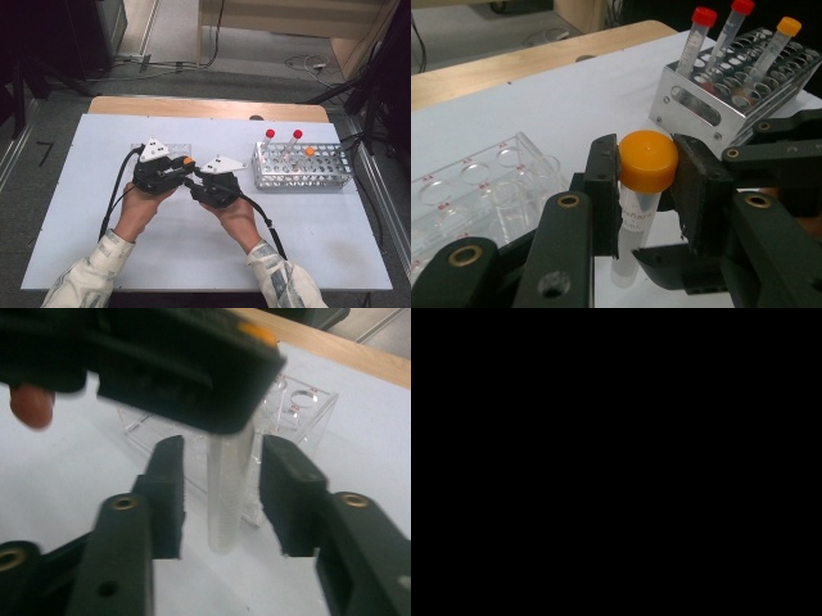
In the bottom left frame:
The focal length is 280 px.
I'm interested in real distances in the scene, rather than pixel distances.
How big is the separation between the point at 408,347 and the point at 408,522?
1.979 meters

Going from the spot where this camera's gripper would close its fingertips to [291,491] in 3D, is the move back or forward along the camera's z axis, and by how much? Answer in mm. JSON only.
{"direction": "back", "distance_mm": 35}

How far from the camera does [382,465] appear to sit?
9.33 inches

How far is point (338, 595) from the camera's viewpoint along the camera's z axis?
0.066 meters

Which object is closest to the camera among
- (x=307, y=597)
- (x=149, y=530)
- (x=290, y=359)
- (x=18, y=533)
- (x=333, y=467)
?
(x=149, y=530)

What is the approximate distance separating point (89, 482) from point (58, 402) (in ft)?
0.403

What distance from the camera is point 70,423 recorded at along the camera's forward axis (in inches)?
10.90

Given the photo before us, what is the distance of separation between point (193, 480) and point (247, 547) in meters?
0.069

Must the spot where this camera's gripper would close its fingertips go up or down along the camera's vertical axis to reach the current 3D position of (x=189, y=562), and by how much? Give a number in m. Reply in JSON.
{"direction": "down", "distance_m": 0.062}

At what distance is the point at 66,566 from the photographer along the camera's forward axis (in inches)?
2.54

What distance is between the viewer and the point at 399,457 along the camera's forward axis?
24.2 centimetres

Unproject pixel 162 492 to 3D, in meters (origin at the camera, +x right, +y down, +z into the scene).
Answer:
(-0.012, 0.008, 0.077)

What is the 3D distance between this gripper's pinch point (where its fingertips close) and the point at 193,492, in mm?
114

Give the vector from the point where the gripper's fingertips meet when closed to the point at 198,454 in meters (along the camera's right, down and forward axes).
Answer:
(-0.013, -0.012, 0.105)

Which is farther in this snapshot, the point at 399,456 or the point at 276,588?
the point at 399,456

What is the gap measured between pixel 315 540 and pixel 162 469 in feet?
0.161

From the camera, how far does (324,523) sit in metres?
0.074

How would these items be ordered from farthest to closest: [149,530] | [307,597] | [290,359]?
[290,359], [307,597], [149,530]

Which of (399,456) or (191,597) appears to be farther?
(399,456)

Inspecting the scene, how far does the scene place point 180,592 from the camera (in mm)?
176

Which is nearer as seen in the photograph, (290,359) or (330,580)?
(330,580)

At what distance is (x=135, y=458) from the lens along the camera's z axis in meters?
0.247

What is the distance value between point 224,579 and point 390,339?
2120mm

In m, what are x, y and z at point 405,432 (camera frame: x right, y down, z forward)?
(0.185, -0.027, 0.259)

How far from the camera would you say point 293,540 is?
80 millimetres

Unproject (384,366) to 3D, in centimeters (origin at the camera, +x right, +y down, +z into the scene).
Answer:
(23.4, -12.5, 36.5)

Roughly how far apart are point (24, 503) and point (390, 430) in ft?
1.068
